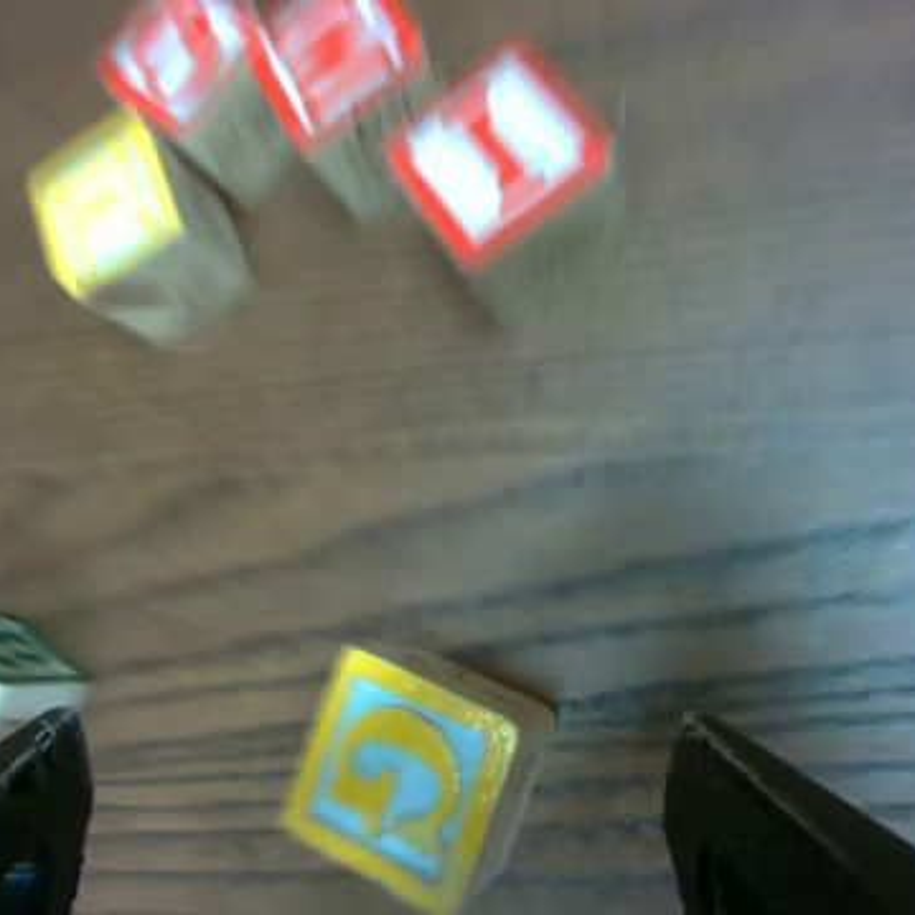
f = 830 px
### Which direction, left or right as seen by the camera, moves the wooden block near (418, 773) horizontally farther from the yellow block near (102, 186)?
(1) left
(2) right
2

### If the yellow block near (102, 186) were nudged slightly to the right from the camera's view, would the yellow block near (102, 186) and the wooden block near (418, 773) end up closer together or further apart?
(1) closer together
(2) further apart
1

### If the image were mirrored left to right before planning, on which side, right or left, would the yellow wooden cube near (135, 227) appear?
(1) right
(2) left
1

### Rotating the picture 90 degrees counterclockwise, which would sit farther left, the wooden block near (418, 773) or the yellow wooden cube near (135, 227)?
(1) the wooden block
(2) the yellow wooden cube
2

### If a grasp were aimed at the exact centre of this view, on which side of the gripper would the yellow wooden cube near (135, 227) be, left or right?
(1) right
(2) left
2

